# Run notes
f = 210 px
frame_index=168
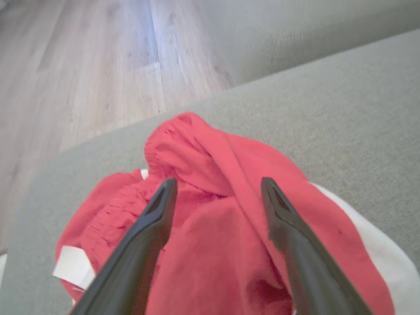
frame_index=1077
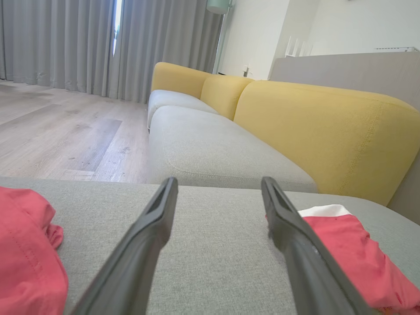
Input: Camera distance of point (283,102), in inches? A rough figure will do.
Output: ~44 inches.
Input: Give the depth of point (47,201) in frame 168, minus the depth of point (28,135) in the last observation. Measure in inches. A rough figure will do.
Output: -44 inches.
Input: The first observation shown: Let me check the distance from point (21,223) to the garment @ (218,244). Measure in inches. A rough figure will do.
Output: ~12 inches.
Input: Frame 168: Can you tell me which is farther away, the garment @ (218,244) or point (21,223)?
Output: Point (21,223).
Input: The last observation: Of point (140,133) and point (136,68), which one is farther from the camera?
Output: Point (136,68).
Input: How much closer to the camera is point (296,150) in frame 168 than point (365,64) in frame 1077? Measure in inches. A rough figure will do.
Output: 32 inches.
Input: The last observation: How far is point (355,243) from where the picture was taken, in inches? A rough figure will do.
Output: ~10 inches.
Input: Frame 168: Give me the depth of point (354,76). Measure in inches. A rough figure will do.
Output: ~11 inches.
